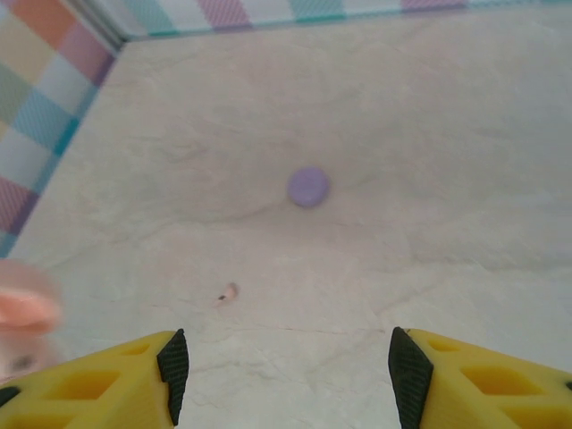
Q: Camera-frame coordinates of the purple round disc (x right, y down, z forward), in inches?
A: (1.3, -1.3, 16.6)
